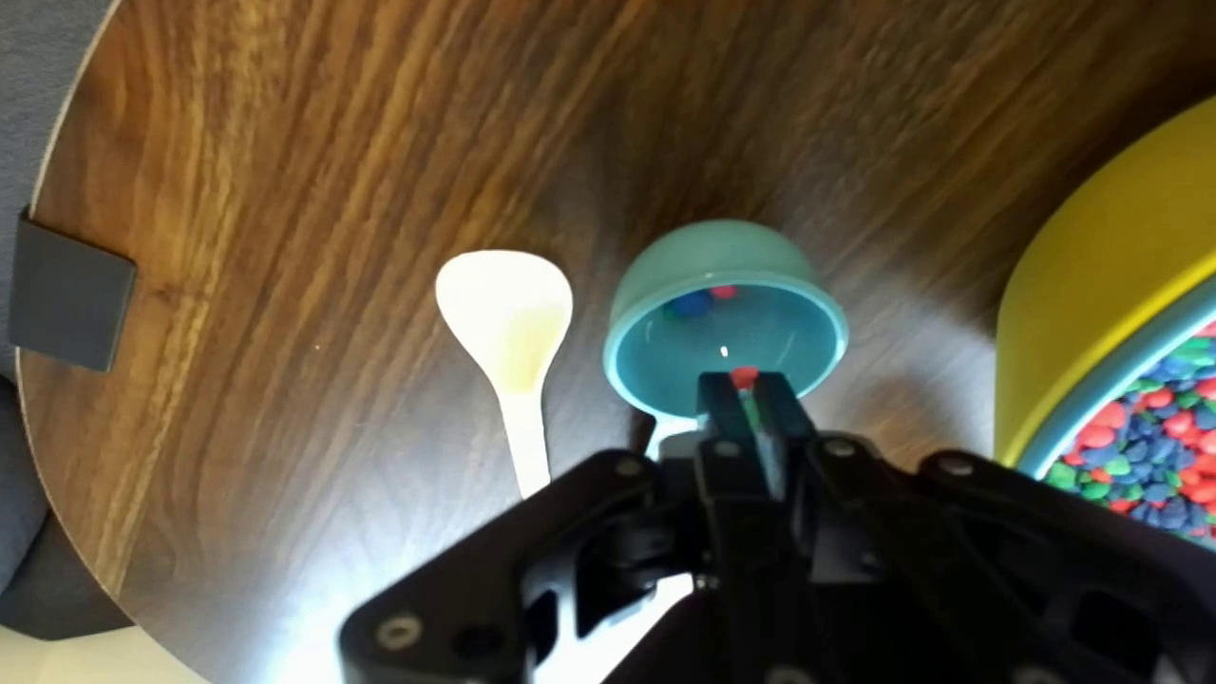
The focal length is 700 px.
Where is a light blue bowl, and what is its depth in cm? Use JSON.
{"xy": [774, 329], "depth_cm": 19.1}
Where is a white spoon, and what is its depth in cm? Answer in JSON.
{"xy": [504, 295], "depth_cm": 19.7}
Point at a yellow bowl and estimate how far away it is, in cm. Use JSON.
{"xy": [1108, 300], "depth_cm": 14.2}
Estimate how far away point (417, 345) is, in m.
0.218
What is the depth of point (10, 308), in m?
0.197
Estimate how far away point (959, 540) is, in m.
0.094
